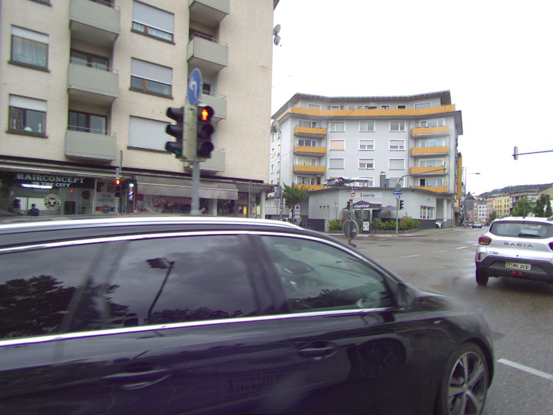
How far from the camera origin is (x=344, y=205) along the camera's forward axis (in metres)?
37.3

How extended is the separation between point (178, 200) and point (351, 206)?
22.8 m

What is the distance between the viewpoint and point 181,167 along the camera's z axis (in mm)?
18617

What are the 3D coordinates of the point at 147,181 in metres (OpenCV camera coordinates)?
(-6.48, -1.23, 16.86)

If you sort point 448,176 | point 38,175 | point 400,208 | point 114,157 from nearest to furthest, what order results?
1. point 38,175
2. point 114,157
3. point 400,208
4. point 448,176

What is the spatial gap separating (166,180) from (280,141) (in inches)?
1566

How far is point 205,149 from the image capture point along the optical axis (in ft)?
18.2

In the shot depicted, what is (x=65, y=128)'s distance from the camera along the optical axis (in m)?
14.4

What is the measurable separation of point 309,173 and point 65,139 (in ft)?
136

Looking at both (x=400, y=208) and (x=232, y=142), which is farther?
(x=400, y=208)

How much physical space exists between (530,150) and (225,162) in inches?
814

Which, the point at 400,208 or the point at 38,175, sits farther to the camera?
the point at 400,208

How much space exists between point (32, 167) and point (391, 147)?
1900 inches

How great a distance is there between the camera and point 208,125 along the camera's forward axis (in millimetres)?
5477

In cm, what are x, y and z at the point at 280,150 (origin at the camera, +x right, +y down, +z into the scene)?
(58, -898, 5579)

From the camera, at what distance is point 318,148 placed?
171ft

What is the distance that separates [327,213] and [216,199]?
68.0ft

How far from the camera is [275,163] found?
191ft

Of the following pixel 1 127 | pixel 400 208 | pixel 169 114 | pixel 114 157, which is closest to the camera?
pixel 169 114

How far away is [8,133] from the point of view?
1408 cm

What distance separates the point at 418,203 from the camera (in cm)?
3865

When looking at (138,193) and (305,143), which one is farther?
(305,143)

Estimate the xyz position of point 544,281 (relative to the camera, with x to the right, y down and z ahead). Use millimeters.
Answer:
(4866, 1296, 6393)
